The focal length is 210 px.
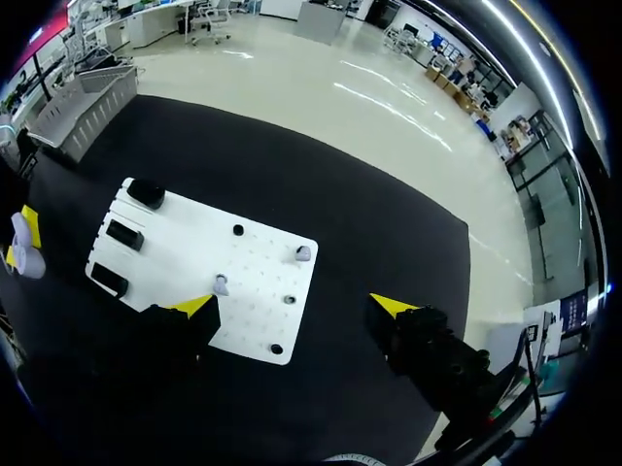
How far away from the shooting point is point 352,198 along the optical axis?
0.31 m

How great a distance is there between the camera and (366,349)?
0.23m

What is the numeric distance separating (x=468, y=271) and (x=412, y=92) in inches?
135.51

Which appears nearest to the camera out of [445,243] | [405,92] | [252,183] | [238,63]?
[252,183]

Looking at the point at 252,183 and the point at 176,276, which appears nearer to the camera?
the point at 176,276

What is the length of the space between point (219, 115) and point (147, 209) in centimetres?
20.8

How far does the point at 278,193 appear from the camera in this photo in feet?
0.92

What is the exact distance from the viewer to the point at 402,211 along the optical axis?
0.33 meters

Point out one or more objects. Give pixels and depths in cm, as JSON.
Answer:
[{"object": "earbuds", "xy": [222, 285], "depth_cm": 18.6}]

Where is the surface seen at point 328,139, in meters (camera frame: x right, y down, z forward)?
(0.224, -0.660, 1.444)

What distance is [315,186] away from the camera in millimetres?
300

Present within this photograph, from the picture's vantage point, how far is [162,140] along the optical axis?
262 millimetres

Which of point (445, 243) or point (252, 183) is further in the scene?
point (445, 243)

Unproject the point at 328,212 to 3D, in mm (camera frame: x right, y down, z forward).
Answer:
(41, -21, 290)

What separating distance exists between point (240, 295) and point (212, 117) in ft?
0.97

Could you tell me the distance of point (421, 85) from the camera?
110.02 inches

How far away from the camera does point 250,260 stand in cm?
23.2

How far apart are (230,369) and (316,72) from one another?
2.58 m
